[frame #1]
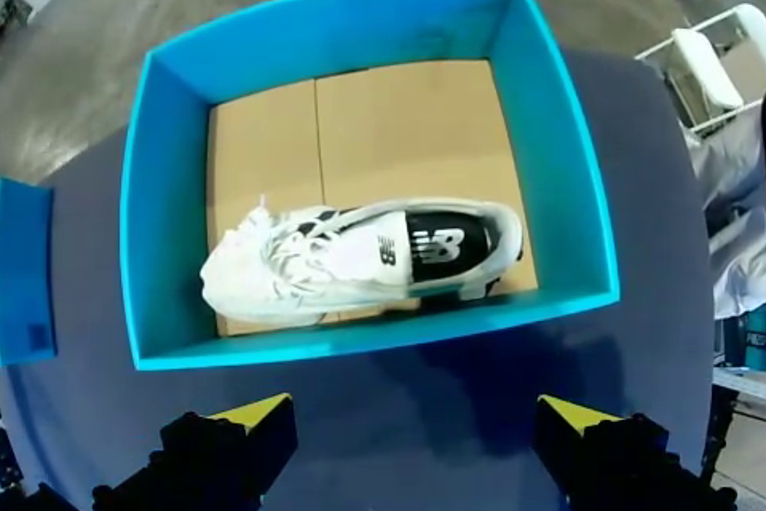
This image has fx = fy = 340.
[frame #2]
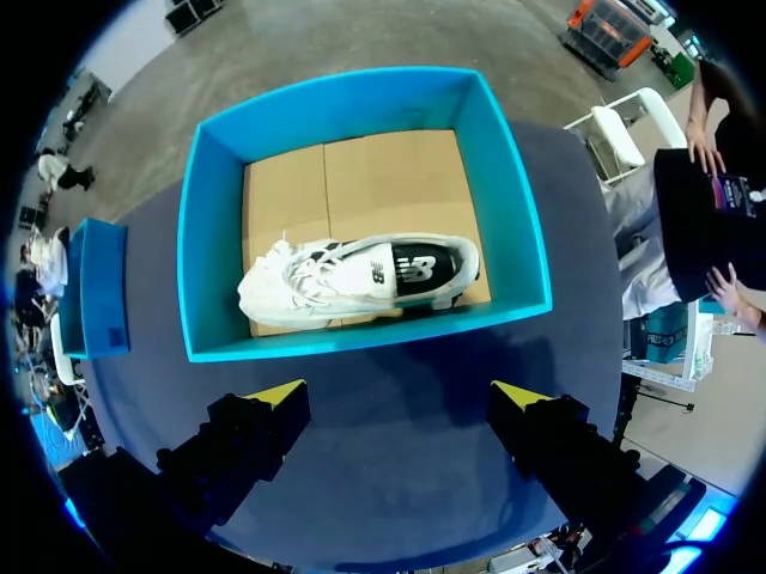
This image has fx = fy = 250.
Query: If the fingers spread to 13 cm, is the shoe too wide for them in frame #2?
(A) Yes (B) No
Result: (B)
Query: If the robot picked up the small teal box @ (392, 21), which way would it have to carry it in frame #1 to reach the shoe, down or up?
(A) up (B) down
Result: (B)
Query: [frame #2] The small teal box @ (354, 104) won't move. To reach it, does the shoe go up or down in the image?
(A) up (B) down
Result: (A)
